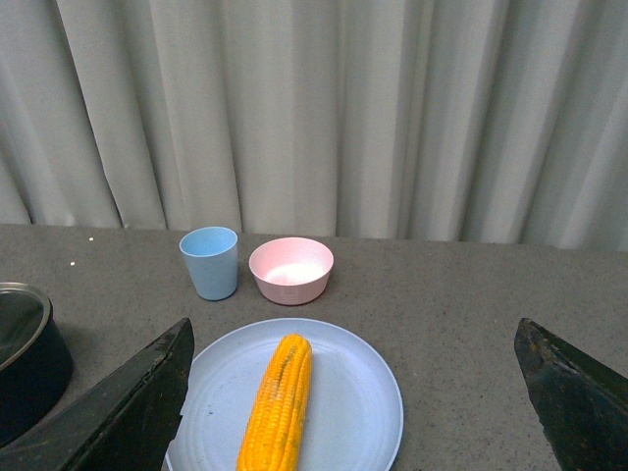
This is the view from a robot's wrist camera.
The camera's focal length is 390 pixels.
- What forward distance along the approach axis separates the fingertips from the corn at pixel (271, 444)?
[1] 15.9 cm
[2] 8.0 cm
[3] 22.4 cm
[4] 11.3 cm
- 4
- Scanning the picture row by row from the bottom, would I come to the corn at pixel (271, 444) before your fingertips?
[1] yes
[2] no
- 1
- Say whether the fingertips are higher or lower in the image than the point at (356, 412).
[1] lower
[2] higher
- 2
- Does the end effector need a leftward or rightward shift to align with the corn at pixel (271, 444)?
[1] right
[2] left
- 2
